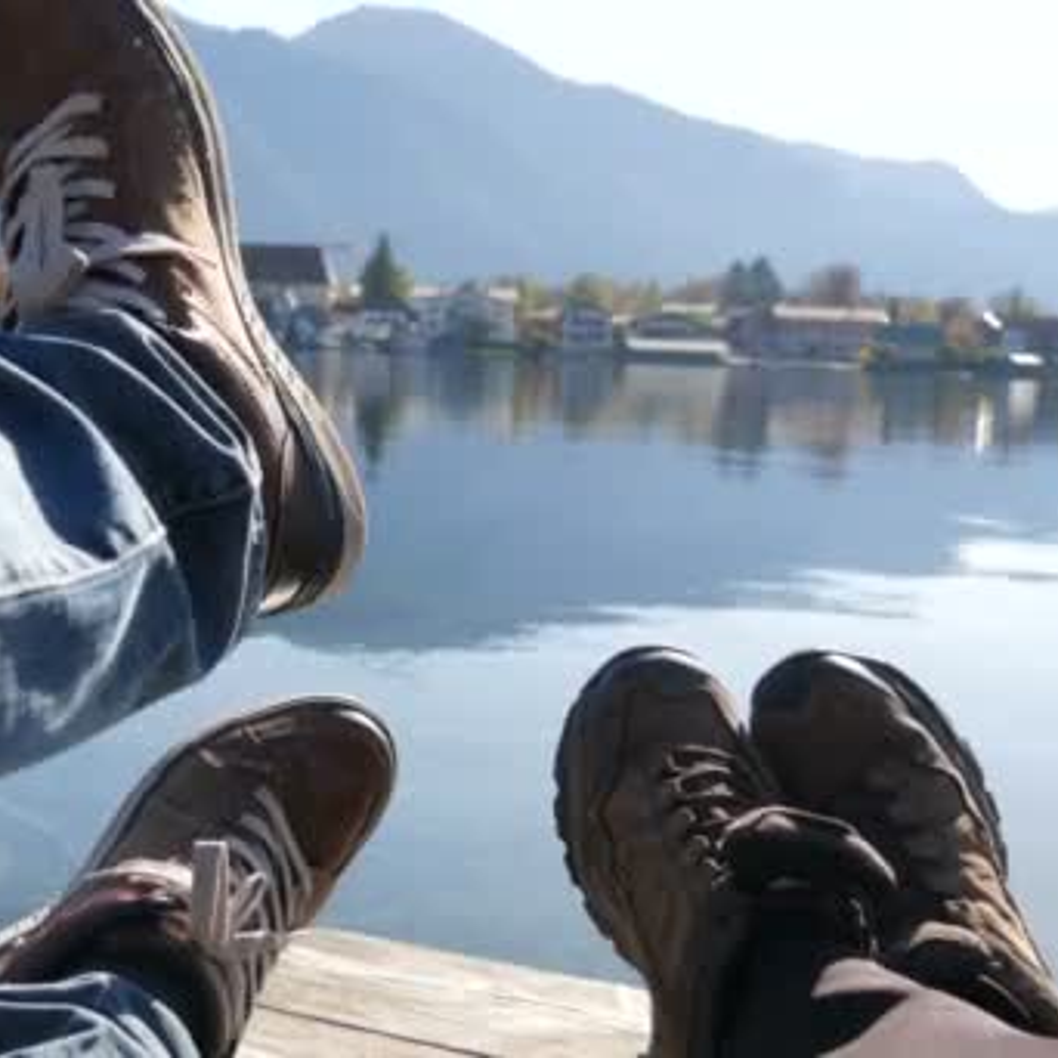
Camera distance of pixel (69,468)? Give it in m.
Pixel (69,468) sits about 0.896 m away.
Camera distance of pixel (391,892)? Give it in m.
Pixel (391,892) sits about 1.637 m away.
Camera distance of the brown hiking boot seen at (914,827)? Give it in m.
The brown hiking boot seen at (914,827) sits about 1.150 m away.
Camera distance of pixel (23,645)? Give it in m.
Pixel (23,645) sits about 0.846 m away.
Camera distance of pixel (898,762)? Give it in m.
Pixel (898,762) sits about 1.193 m away.
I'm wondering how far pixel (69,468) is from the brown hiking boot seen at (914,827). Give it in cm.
The distance is about 49.9 cm.
